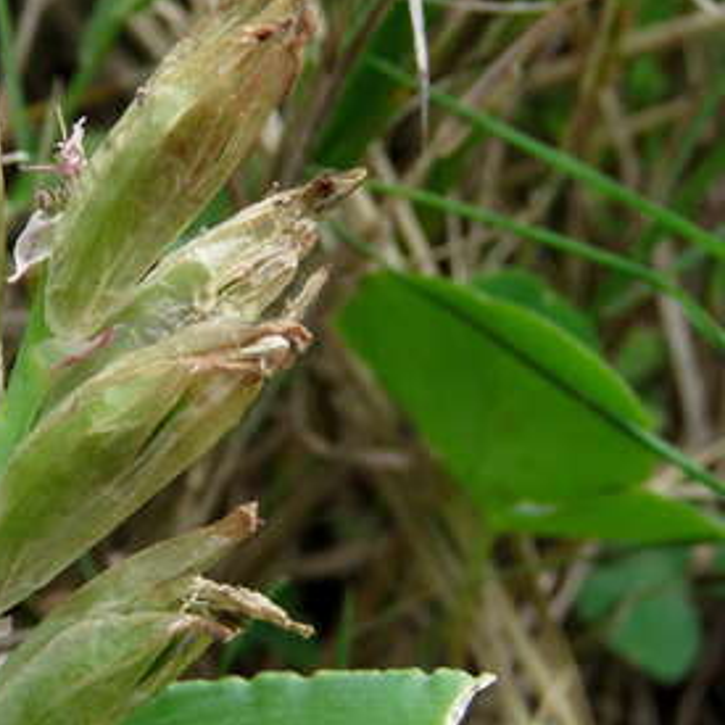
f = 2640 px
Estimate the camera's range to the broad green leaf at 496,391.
Around 8.3 in.

